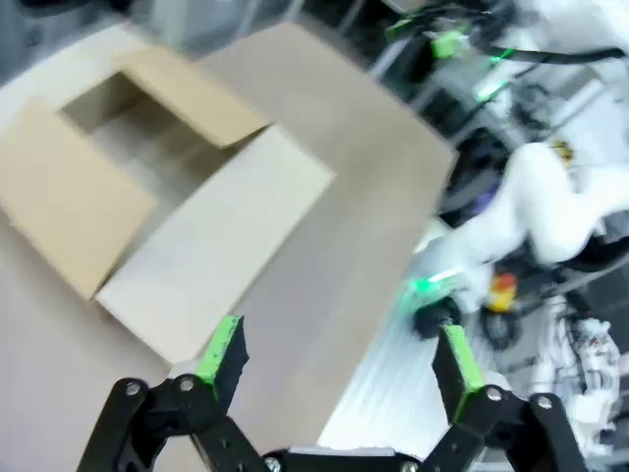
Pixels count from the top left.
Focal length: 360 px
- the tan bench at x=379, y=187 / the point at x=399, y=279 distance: 195 millimeters
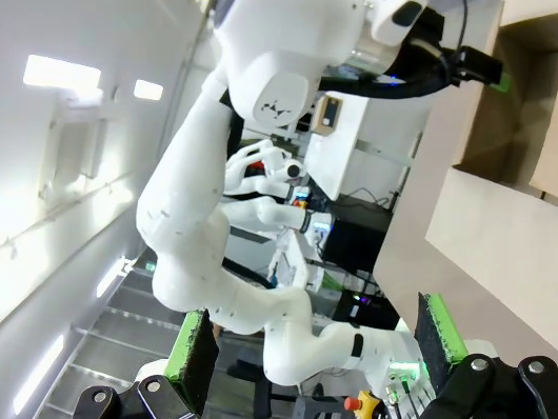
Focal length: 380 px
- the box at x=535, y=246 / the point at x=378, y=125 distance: 3303 millimeters
